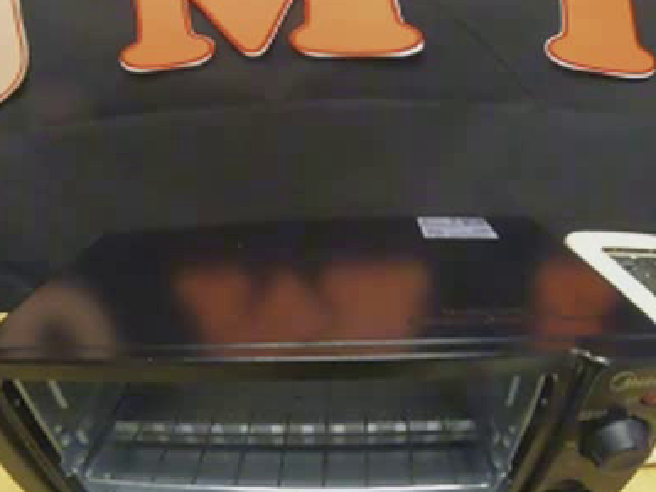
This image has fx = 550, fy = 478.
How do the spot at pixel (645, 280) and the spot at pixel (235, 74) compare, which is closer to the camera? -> the spot at pixel (645, 280)
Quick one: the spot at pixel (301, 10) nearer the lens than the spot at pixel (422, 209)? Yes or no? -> yes
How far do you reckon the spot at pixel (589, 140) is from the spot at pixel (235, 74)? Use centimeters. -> 44.0 cm
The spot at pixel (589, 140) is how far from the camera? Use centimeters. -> 63.8 cm
